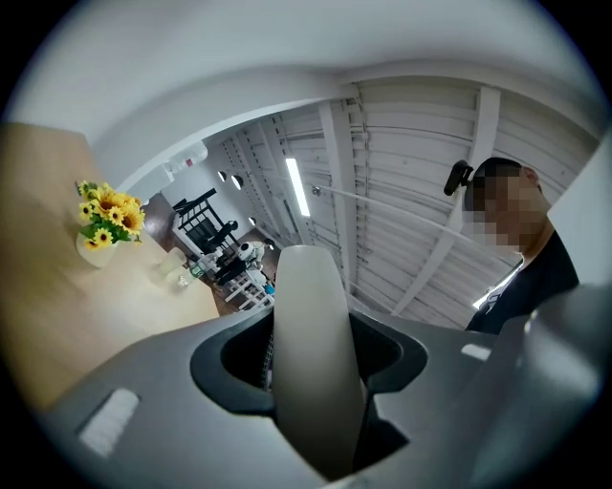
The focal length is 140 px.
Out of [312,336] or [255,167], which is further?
[255,167]

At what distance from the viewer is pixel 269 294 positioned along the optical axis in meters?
3.358

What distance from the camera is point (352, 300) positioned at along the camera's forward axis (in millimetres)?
4643

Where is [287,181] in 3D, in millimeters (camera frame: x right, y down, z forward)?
(-520, -1511, 3555)

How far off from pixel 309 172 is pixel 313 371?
3.181 meters

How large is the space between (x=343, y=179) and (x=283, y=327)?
220.1 cm

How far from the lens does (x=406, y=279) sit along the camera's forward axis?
8.221 ft

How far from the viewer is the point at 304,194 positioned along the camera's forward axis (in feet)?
8.300

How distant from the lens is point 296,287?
0.359 feet

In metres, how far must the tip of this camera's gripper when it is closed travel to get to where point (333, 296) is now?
0.015

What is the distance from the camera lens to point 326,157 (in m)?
2.280

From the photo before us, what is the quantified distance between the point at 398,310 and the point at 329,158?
3788 mm

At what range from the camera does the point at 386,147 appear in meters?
1.459

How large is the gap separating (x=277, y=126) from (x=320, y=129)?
1.193 metres

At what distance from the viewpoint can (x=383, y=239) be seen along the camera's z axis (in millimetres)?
2439

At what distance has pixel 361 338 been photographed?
0.086 metres

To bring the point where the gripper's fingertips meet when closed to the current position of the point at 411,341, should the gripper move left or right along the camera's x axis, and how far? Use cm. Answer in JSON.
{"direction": "right", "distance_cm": 4.6}

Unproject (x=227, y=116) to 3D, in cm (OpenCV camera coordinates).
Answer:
(-51.1, -79.3, 67.6)

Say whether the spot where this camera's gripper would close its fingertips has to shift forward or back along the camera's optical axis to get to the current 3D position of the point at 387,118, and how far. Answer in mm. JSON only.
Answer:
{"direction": "forward", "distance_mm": 1099}

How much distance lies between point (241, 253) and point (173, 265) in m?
2.483

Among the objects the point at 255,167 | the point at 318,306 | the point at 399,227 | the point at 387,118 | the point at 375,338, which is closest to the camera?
the point at 375,338

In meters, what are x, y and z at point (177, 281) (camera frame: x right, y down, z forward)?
(-0.561, 0.178, 0.486)

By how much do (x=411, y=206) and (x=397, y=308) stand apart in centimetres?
267.8

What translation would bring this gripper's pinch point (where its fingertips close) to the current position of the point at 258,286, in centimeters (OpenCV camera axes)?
(-112.0, 99.3, 300.1)

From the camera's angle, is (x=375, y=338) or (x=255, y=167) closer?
(x=375, y=338)

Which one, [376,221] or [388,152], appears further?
[376,221]

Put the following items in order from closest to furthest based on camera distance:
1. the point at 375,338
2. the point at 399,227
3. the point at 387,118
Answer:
1. the point at 375,338
2. the point at 387,118
3. the point at 399,227
